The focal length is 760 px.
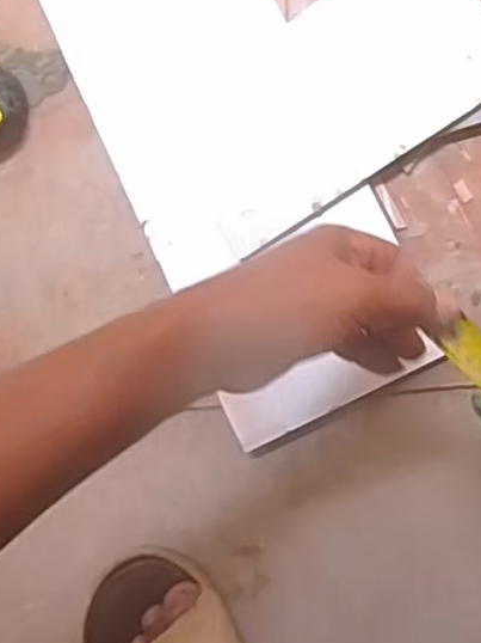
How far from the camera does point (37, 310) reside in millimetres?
620

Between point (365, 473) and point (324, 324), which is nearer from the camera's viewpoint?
point (324, 324)

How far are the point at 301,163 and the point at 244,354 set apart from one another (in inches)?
9.67

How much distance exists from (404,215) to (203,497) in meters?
0.26

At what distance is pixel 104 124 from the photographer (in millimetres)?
592

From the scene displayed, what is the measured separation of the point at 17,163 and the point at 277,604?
0.39 m

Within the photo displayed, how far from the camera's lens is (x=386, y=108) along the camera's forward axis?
53.5 cm

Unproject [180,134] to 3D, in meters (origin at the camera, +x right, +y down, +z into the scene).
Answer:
(-0.046, -0.144, 0.577)

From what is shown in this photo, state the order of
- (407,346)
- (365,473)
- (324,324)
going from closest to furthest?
(324,324)
(407,346)
(365,473)

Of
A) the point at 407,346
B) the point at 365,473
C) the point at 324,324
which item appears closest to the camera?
the point at 324,324

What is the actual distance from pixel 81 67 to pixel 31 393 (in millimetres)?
372

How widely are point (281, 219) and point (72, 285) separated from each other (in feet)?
0.58

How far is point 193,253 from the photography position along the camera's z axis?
1.900 feet

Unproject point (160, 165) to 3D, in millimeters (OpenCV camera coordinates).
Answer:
(-61, -121, 582)

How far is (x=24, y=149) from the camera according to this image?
62.3cm

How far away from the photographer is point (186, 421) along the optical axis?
612 mm

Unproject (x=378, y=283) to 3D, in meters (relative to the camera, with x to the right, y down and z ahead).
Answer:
(0.064, -0.018, 0.350)

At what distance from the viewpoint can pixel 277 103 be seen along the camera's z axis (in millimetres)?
557

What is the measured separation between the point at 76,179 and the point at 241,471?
0.847 ft

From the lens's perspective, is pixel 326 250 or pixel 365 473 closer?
pixel 326 250

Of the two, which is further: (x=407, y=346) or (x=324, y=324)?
(x=407, y=346)

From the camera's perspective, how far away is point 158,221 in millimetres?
588

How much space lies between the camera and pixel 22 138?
0.62m
